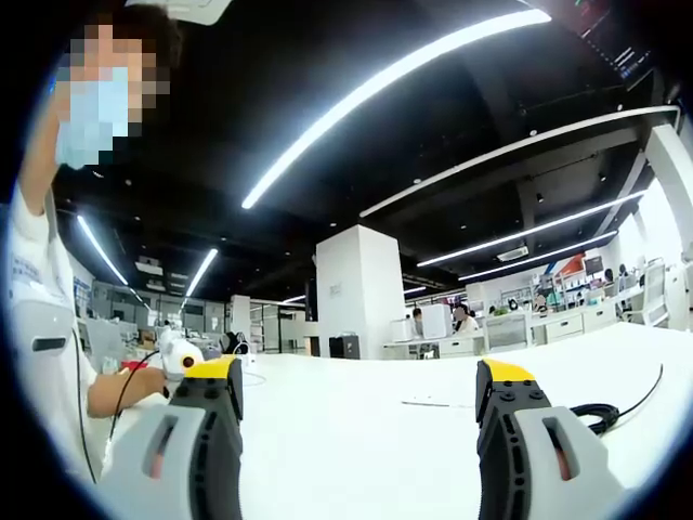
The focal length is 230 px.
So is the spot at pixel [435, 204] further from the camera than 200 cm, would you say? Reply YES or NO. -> YES
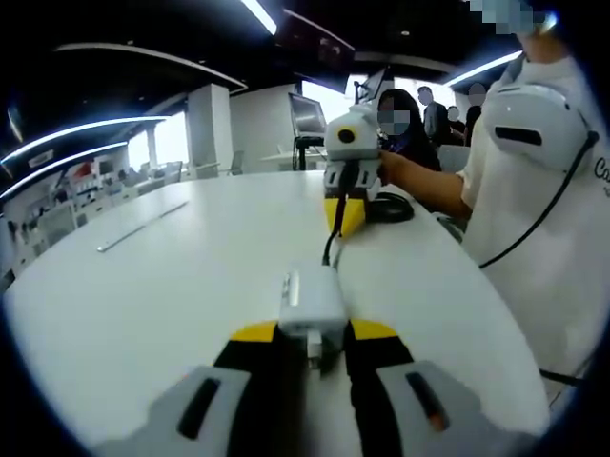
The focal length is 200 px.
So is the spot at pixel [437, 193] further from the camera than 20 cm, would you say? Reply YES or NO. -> YES
